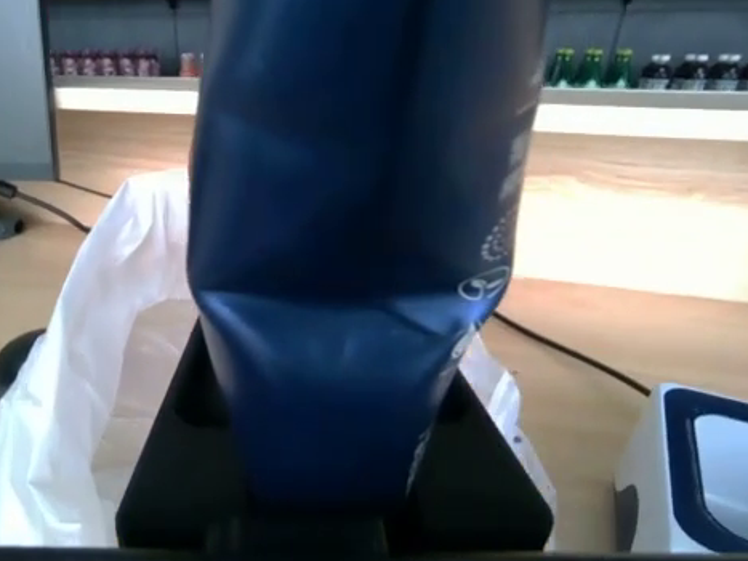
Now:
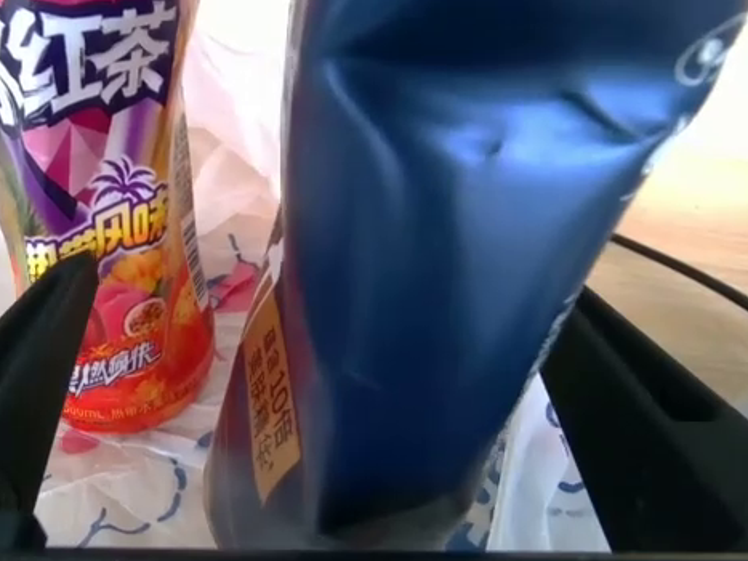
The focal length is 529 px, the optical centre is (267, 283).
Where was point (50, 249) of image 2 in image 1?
hidden
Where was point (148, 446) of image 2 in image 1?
hidden
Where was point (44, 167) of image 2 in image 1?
hidden
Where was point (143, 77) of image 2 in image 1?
hidden
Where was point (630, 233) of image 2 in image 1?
[590, 348]
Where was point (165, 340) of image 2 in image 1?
hidden
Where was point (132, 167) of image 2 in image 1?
hidden
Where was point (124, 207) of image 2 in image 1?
hidden
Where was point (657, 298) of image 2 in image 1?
[600, 392]
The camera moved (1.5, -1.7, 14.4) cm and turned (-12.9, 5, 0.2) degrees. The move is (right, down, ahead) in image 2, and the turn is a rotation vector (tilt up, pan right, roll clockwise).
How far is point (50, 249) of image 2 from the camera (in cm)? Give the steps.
Match in image 1: hidden, so can't triangulate
Depth ≈ 12.7 cm
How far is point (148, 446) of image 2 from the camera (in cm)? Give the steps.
Match in image 1: hidden, so can't triangulate
Depth ≈ 17.2 cm
